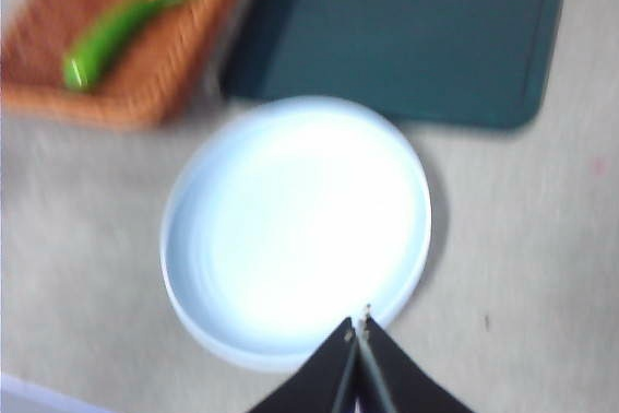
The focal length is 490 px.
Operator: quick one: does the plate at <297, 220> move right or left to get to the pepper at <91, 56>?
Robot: Left
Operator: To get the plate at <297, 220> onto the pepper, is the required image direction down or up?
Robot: Up
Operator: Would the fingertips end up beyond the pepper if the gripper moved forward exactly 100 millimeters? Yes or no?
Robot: No
